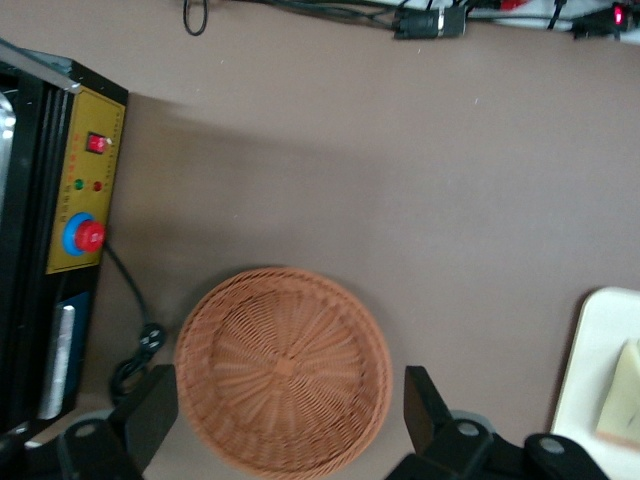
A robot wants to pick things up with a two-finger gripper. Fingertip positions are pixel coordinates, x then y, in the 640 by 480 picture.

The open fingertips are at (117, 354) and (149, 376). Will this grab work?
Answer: No

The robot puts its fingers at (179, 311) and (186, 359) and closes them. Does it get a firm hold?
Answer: No

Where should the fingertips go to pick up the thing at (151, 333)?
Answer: [[133, 339], [162, 364]]

